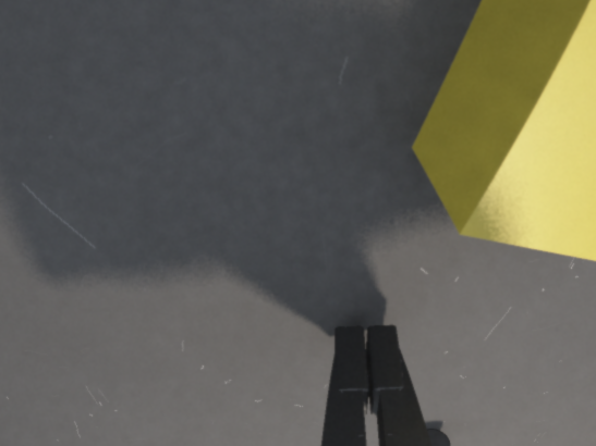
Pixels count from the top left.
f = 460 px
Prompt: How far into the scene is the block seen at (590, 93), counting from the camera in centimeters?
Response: 5.8 cm

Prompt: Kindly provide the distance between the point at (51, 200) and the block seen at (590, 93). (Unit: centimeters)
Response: 11.0 cm

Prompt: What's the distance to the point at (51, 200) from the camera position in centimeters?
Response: 9.7 cm

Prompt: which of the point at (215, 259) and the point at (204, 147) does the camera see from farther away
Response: the point at (215, 259)

